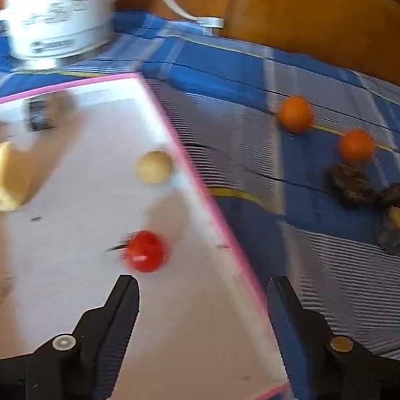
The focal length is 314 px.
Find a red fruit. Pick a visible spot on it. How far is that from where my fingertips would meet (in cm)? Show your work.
Where the fingertips would meet: at (202, 281), depth: about 13.1 cm
Red fruit: at (145, 250), depth: about 17.7 cm
Forward = object depth - fingertip depth = 17.7 - 13.1 = 4.6 cm
Right of the fingertips: about -3.3 cm
Down from the fingertips: about -0.6 cm
Total distance = sqrt(forward^2 + right^2 + down^2) = sqrt(4.6^2 + (-3.3)^2 + (-0.6)^2) = 5.7 cm
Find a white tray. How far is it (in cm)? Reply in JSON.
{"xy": [52, 286], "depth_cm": 17.4}
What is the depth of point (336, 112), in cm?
37.5
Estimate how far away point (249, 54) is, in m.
0.440
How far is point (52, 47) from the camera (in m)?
0.327
